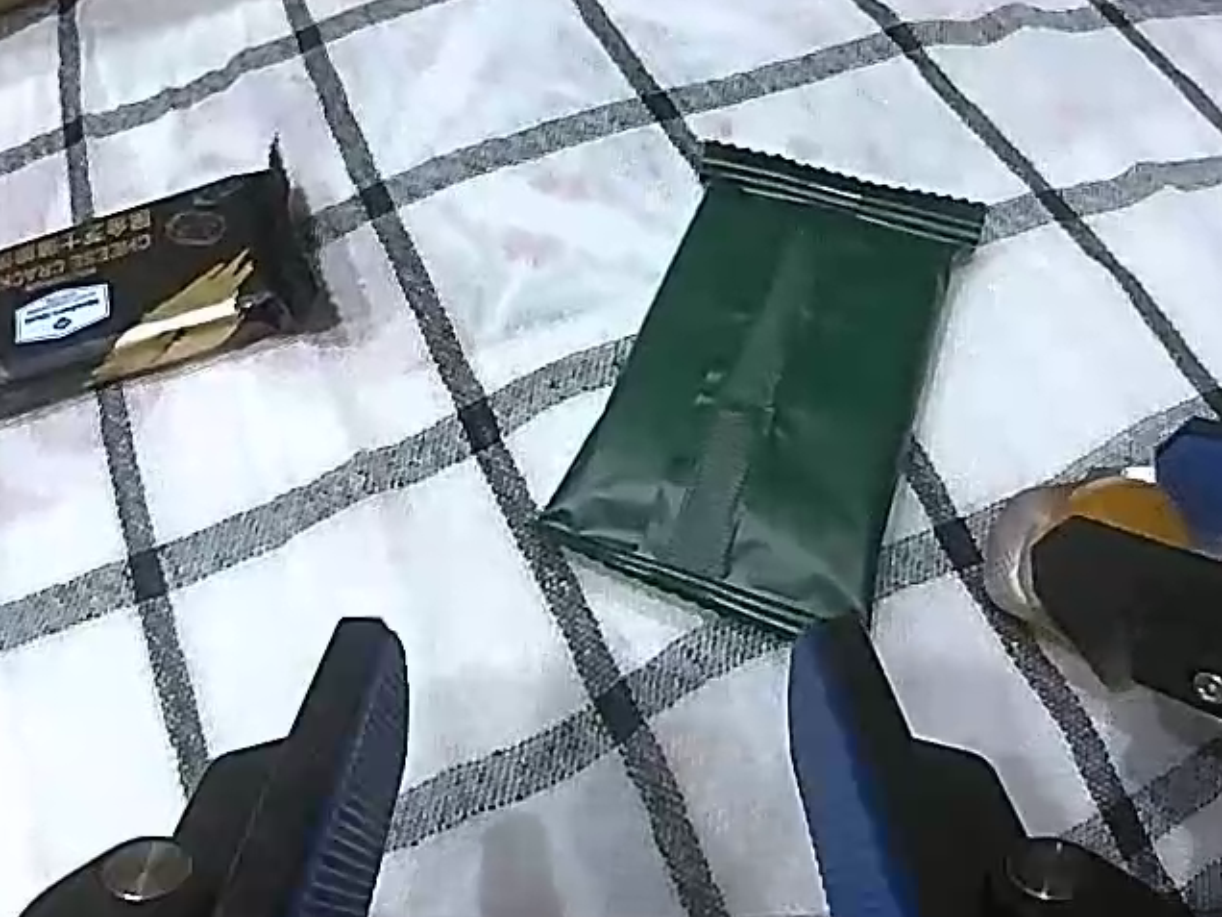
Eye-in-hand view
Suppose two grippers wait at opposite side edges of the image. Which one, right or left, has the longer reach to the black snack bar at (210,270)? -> Right.
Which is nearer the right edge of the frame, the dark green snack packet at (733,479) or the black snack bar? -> The dark green snack packet.
